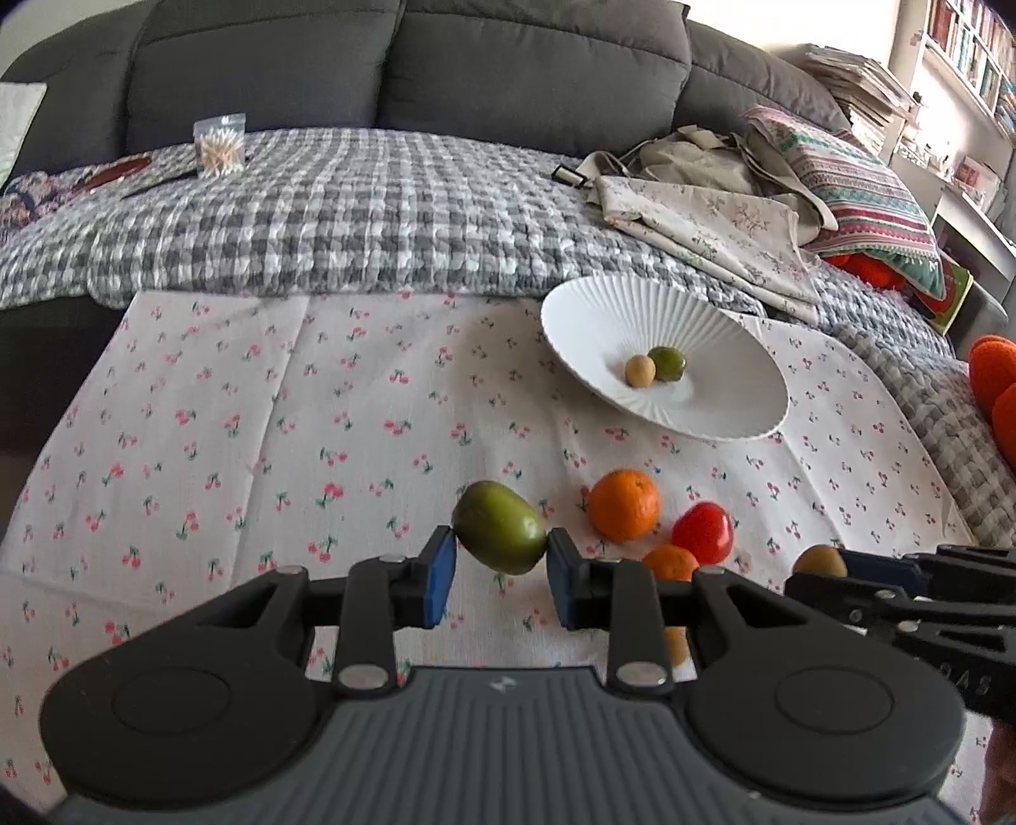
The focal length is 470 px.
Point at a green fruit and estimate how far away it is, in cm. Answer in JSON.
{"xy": [495, 522], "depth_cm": 14.5}
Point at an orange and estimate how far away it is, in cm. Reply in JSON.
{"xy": [622, 505], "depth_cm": 25.2}
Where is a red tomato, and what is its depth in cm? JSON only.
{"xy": [703, 528], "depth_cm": 25.3}
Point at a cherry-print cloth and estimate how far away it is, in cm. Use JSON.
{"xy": [234, 439], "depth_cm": 27.3}
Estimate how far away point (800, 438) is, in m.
0.367
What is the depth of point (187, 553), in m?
0.211
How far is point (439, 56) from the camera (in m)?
0.685
